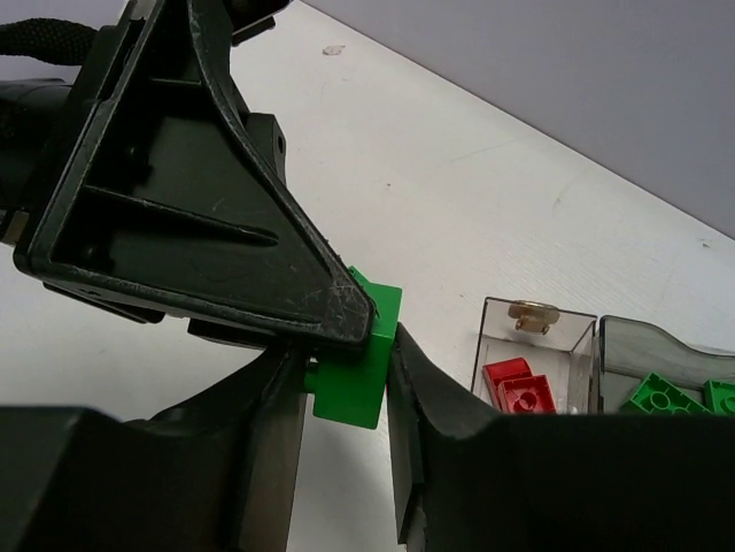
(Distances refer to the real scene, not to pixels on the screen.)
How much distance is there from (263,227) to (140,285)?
0.034 meters

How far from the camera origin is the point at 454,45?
520 mm

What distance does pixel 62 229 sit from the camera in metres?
0.108

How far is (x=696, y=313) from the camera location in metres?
0.374

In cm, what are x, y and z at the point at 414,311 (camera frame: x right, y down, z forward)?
(4.2, 2.6, 40.8)

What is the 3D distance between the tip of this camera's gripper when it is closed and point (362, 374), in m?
0.029

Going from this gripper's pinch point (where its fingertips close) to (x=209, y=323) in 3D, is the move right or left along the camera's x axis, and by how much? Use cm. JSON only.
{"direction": "left", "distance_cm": 5.2}

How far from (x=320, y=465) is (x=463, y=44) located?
0.466m

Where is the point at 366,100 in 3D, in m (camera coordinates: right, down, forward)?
(-0.001, -0.228, 0.561)

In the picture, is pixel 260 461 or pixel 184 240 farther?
pixel 184 240

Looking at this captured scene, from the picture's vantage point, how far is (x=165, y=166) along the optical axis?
0.415 feet

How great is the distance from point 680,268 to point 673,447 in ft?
1.462

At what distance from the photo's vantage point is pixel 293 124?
1.826 ft

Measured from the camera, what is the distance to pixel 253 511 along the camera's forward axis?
0.069m

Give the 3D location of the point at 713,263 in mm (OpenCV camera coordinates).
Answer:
(307, -17, 395)

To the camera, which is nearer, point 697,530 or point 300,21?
point 697,530

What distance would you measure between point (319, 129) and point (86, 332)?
33.9 centimetres

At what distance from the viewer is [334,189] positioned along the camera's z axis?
0.494 m

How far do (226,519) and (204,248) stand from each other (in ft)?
0.240

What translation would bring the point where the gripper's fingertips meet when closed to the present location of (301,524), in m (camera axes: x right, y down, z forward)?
(-0.043, 0.163, 0.183)

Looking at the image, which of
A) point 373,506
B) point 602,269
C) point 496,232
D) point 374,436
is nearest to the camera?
point 373,506

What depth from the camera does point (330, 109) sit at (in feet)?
1.841

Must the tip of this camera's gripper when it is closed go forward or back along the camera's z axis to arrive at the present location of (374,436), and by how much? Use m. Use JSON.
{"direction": "forward", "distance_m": 0.208}

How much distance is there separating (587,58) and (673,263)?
20.2cm

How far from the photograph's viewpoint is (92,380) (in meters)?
0.414

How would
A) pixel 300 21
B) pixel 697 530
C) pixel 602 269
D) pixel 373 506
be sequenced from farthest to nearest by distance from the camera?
pixel 300 21, pixel 602 269, pixel 373 506, pixel 697 530

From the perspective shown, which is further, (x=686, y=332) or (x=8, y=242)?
(x=686, y=332)
